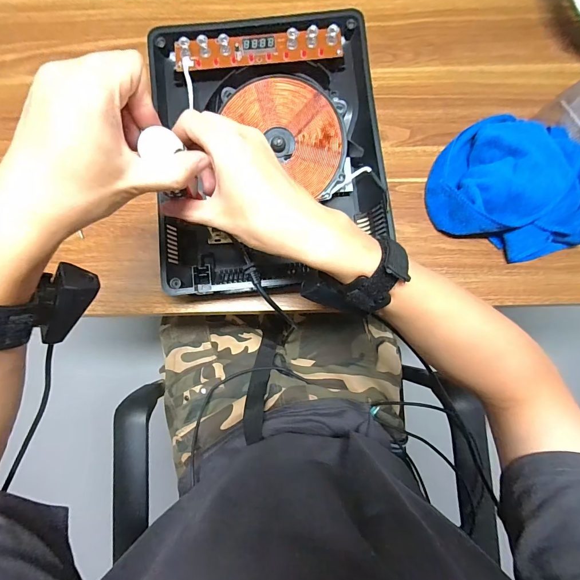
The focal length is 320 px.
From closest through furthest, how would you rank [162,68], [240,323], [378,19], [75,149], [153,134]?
[75,149]
[153,134]
[162,68]
[378,19]
[240,323]

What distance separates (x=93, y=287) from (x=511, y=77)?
2.001ft

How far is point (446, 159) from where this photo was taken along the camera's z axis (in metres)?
0.46

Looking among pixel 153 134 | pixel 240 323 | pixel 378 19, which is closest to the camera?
pixel 153 134

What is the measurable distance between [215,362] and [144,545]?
30.3 cm

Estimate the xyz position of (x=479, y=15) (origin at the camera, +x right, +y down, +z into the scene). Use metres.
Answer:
(0.277, -0.398, 0.527)

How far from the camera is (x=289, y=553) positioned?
23.6 cm

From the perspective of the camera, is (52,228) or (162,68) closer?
(52,228)

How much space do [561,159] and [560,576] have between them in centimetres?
43.8

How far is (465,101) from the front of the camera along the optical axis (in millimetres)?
493

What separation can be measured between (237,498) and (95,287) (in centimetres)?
23.9

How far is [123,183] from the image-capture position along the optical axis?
216mm

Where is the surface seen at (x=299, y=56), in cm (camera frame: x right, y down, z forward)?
(1.0, -29.0, 43.6)

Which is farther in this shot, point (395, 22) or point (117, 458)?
point (395, 22)

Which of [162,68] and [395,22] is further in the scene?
[395,22]

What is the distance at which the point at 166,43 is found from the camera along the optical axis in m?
0.44

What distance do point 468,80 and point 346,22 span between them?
0.634 ft

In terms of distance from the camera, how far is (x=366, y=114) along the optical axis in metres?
0.43

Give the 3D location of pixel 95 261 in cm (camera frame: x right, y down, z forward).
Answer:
(-26.2, -3.5, 42.7)

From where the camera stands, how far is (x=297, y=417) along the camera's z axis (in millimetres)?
513

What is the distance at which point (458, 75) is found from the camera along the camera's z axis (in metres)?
0.50

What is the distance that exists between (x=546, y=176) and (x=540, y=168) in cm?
1.2

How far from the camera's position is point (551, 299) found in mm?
446
